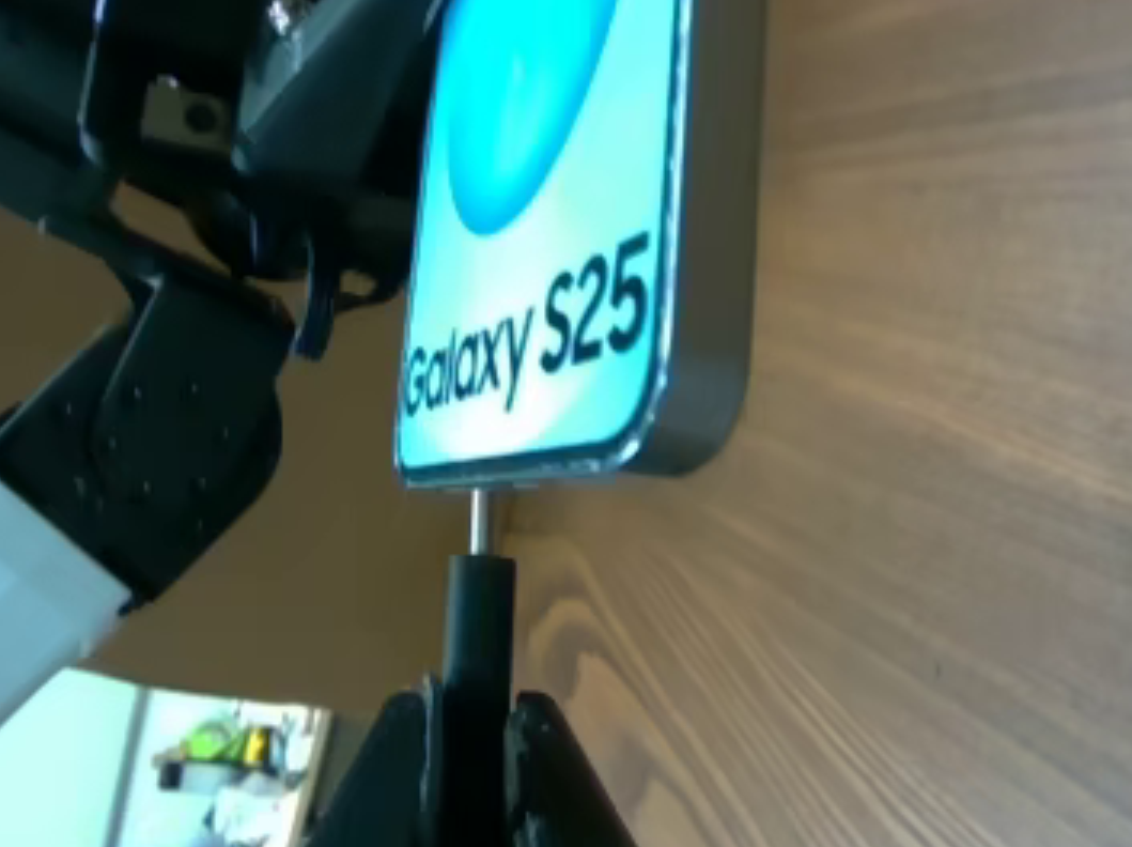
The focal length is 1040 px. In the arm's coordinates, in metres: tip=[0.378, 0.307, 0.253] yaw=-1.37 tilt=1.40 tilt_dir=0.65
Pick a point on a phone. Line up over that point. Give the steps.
Phone: at (575, 341)
Spot straight below the gripper: right of the picture
Error right in the picture ≈ 0.032 m (measured parallel to the ground, though from here the point appears left of the landing spot)
Error up in the picture ≈ 0.022 m
Picture right, in the arm's axes = (cos(yaw), sin(yaw)) = (cos(-1.37), sin(-1.37)) = (0.199, -0.980)
Picture up, in the arm's axes = (-sin(yaw), cos(yaw)) = (0.980, 0.199)
Move = error right · picture right + error up · picture up = 0.032 · (0.199, -0.980) + 0.022 · (0.980, 0.199) = (0.028, -0.027) m
Target = tip + move = (0.378, 0.307) + (0.028, -0.027) = (0.406, 0.280) m
Distance to move = √(0.028² + (-0.027)²) = 0.039 m
Already lined up (within 0.02 m)? 0.039 ≥ 0.02, so no
